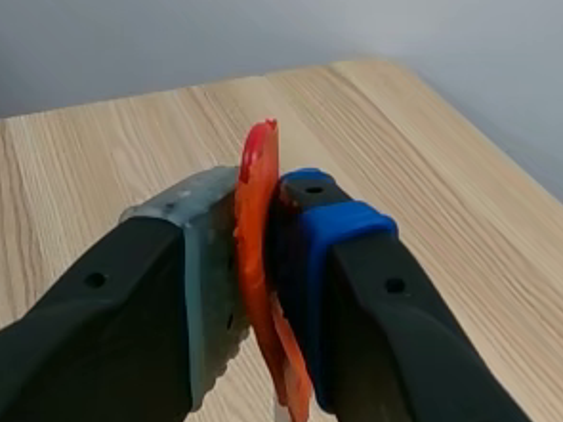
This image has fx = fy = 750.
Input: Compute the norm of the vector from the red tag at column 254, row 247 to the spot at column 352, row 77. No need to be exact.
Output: Approximately 656 mm
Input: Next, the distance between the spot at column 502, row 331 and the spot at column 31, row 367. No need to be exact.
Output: Approximately 460 mm
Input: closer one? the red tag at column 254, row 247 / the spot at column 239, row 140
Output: The red tag at column 254, row 247
